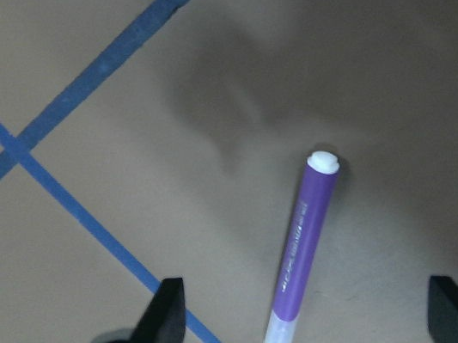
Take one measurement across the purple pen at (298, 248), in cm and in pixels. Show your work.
Real span ≈ 1.5 cm
Edges: (286, 245), (314, 252)
Apparent span = √((314 - 286)² + (252 - 245)²) = 29 px
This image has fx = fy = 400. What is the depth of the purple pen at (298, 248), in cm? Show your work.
Distance from the camera = focal length · real span / apparent span = 400 · 1.5 / 29 = 20.7 cm
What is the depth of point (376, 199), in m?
0.199
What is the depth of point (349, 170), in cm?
19.6
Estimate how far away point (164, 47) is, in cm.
18.5
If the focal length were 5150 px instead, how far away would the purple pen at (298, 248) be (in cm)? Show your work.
Distance from the camera = focal length · real span / apparent span = 5150 · 1.5 / 29 = 266.4 cm
